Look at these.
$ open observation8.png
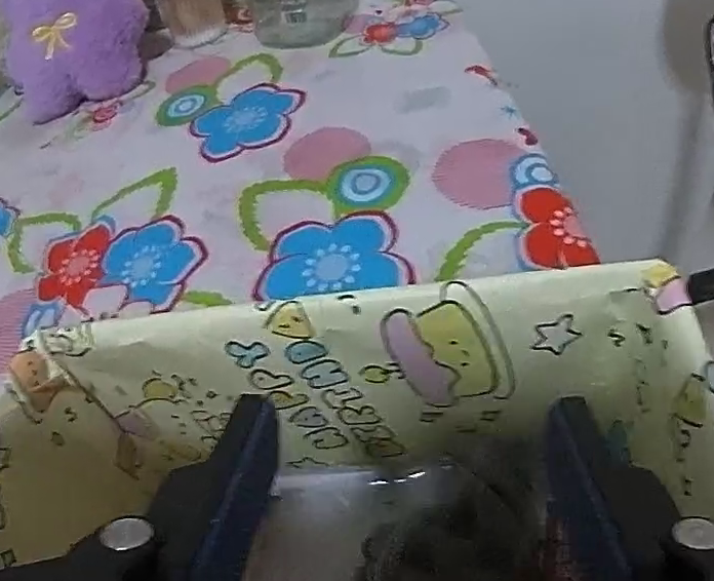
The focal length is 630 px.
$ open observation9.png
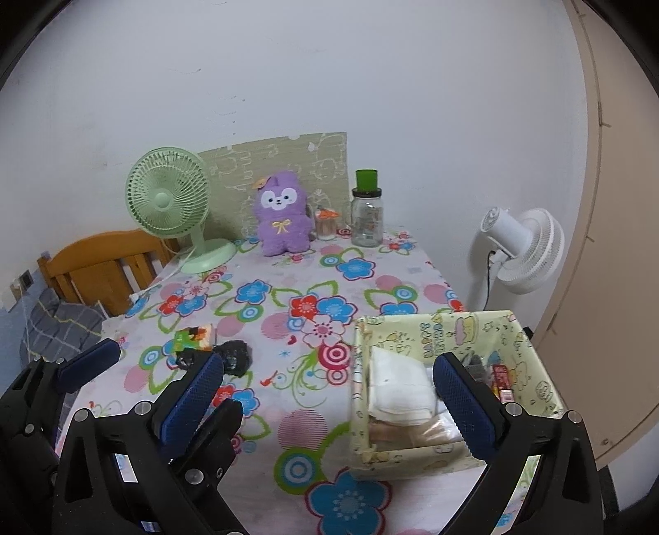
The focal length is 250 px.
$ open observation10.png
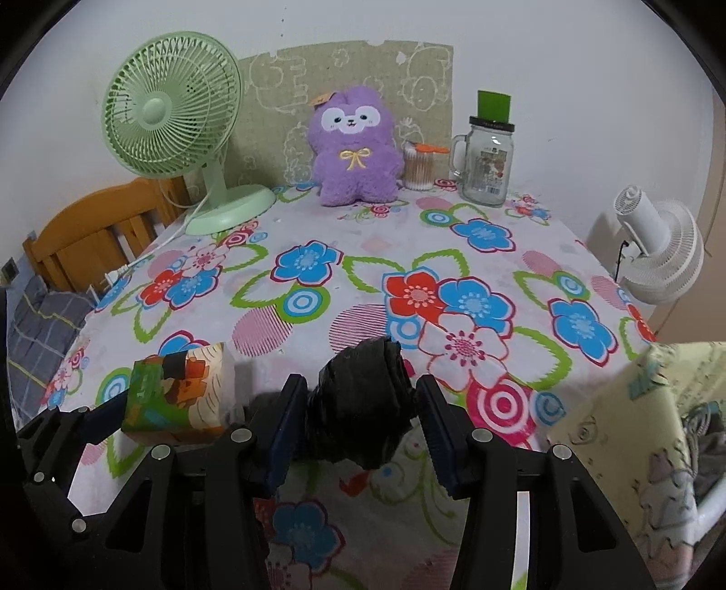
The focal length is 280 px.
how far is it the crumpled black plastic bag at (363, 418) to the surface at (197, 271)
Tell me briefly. It comes to 30.1 cm.
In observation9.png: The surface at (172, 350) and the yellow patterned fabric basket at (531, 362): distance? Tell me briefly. approx 47.8 cm
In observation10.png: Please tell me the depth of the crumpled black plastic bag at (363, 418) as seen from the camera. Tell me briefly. Somewhere near 9.2 cm.
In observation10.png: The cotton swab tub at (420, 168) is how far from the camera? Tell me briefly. I'd say 41.1 cm.
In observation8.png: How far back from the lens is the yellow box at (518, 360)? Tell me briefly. I'd say 17.4 cm.
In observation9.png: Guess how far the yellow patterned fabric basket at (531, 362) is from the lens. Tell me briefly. 18.9 cm from the camera.
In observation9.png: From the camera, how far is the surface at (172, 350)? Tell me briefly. About 33.5 cm.
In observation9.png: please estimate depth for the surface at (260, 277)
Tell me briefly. The surface at (260, 277) sits about 53.6 cm away.
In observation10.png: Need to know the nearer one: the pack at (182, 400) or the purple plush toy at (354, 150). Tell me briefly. Should be the pack.
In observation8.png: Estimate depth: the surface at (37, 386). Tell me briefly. Close to 17.6 cm.
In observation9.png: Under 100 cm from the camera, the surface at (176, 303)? Yes
